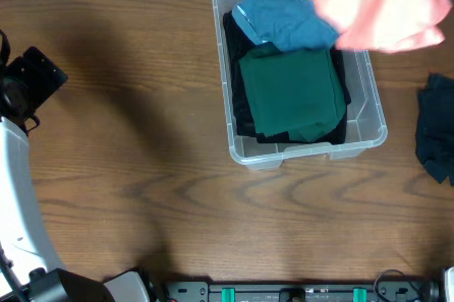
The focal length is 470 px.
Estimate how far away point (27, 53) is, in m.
0.673
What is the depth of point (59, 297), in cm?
38.5
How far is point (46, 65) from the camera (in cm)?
67.6
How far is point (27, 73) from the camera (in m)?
0.653
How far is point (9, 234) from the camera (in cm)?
41.2
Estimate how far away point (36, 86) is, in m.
0.658
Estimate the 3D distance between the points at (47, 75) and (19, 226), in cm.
32.2
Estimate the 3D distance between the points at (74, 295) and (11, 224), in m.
0.088
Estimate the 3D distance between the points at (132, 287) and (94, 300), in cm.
23.3
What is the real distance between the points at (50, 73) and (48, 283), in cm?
38.0
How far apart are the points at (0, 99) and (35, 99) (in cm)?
17.8
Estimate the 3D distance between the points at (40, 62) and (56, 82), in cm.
3.6
